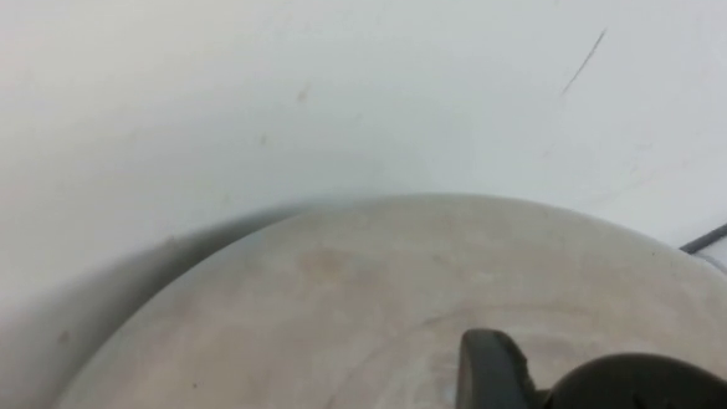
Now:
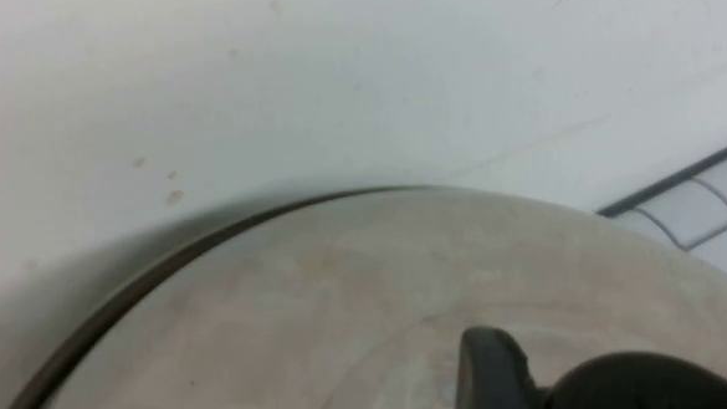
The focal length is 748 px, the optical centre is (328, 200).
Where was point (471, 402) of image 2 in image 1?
on the gripper
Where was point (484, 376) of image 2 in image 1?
on the gripper
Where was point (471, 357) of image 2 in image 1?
on the gripper
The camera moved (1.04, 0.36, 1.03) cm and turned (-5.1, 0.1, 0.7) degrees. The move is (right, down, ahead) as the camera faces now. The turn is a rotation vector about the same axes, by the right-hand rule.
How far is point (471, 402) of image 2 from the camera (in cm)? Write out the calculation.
Match in image 1: it moves with the camera, so can't triangulate
Depth ~ 9.0 cm
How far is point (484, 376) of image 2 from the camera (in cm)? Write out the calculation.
Match in image 1: it moves with the camera, so can't triangulate
Depth ~ 9.5 cm
